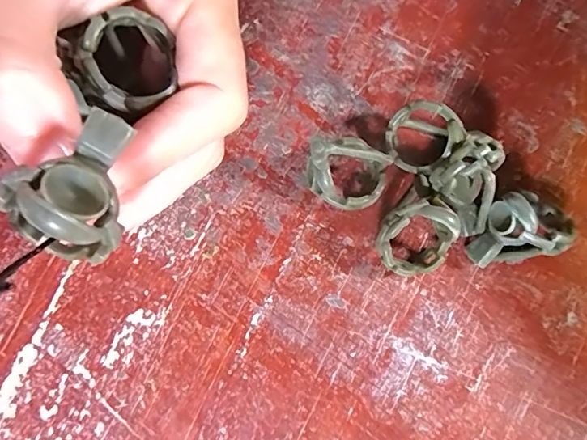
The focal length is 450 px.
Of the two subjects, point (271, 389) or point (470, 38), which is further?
point (470, 38)

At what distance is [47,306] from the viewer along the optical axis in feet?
0.483

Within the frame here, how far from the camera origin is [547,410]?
5.69 inches

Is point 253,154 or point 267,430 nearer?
point 267,430

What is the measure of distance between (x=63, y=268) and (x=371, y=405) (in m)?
0.110

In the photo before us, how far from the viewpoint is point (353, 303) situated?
0.151 m

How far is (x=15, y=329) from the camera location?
0.477 ft

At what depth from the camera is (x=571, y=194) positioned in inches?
6.32

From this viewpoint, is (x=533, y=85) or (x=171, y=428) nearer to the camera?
(x=171, y=428)

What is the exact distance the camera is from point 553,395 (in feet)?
0.477

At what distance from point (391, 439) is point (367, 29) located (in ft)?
0.478

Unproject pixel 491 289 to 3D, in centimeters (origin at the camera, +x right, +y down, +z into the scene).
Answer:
(6.7, 2.3, 15.3)

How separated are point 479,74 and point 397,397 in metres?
0.121

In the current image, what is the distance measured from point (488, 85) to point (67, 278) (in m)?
0.165

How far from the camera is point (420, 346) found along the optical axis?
0.148 metres

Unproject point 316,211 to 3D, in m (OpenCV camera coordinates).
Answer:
(0.008, -0.003, 0.157)

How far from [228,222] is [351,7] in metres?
0.097

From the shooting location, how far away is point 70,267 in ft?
0.490

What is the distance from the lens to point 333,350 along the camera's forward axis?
0.482 feet

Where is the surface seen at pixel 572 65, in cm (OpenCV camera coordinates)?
(10.6, -5.9, 17.2)

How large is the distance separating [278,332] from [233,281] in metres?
0.022
